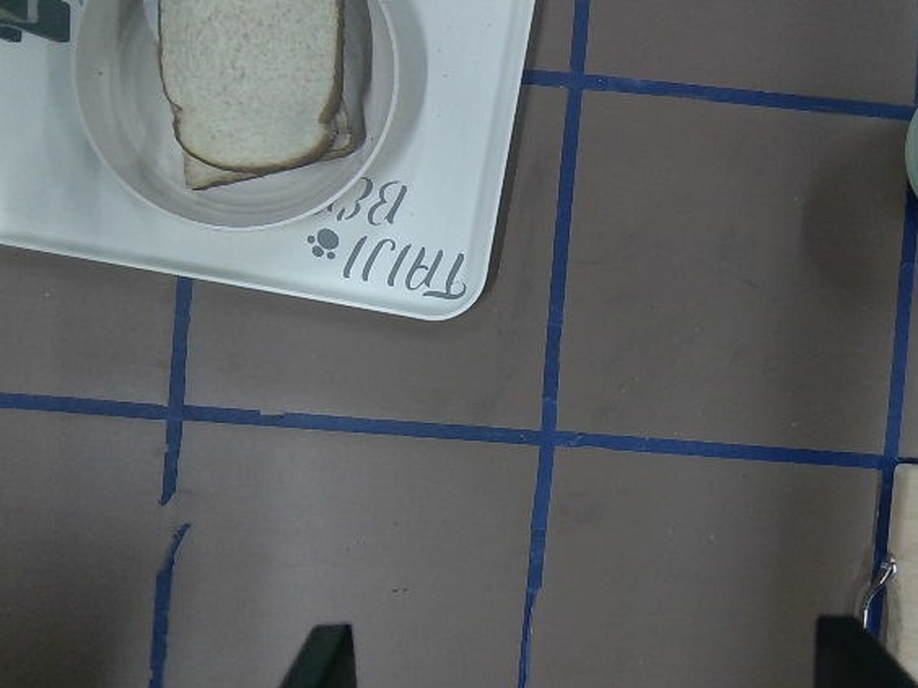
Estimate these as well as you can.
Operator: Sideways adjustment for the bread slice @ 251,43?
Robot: Estimate: 6.8 in left.
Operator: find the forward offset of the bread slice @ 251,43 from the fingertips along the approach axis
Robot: 12.2 in or so.
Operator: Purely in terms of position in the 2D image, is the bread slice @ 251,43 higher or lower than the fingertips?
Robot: In the 2D image, the bread slice @ 251,43 appears higher than the fingertips.
